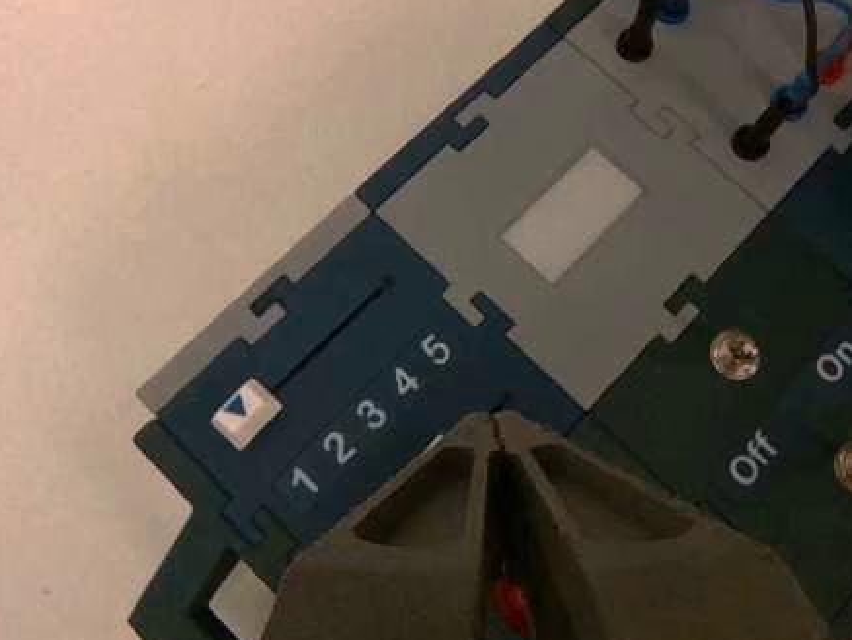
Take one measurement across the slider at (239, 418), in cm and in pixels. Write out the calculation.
True size ≈ 2.0 cm
Opposite edges: (223, 435), (267, 391)
Apparent size = √((267 - 223)² + (435 - 391)²) = 62 px
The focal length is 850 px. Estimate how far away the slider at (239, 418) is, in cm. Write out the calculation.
Distance from the camera = focal length · true size / apparent size = 850 · 2.0 / 62 = 27.4 cm
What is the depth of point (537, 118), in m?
0.31
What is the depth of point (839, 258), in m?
0.30
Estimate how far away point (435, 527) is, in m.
0.09
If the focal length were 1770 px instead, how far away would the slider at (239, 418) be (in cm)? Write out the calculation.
Distance from the camera = focal length · true size / apparent size = 1770 · 2.0 / 62 = 57.1 cm
